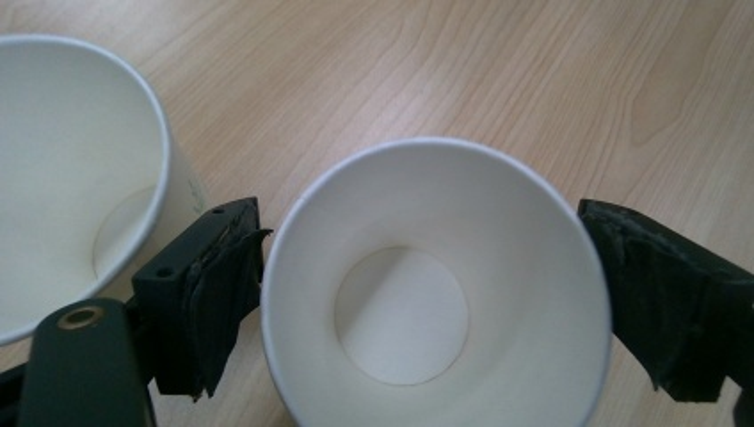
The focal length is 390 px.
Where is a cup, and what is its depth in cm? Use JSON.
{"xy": [436, 308], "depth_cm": 12.9}
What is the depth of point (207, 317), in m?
0.069
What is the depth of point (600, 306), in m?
0.080
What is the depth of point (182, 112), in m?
0.177
